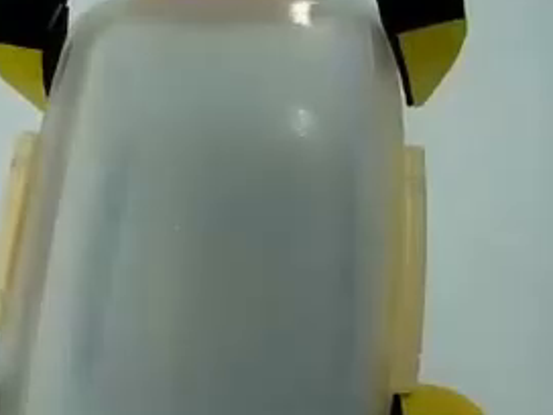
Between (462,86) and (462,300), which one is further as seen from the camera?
(462,86)

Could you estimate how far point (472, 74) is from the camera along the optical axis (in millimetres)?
200

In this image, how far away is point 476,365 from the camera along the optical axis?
0.165 m

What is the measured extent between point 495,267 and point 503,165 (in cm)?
4.8

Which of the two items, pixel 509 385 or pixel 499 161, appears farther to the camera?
pixel 499 161

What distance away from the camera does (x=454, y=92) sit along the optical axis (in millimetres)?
197

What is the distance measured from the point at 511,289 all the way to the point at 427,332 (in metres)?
0.046

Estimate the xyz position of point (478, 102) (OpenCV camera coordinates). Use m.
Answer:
(0.104, -0.050, 0.196)

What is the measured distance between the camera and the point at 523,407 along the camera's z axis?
0.159 meters

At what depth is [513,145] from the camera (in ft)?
0.624

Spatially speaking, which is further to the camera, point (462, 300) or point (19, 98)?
point (19, 98)

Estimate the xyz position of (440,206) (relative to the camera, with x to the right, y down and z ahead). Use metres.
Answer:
(0.074, 0.000, 0.183)

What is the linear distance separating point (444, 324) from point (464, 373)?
0.025 m

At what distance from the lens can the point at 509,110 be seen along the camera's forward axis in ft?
0.639

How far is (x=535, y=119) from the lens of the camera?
0.194 m

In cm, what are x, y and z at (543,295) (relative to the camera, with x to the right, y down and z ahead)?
(12.8, 4.2, 17.2)

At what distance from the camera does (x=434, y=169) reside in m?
0.187

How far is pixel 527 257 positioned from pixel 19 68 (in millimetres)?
217

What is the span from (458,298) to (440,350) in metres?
0.024

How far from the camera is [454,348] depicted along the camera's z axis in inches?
6.58

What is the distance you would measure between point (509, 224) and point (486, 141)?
0.134 ft
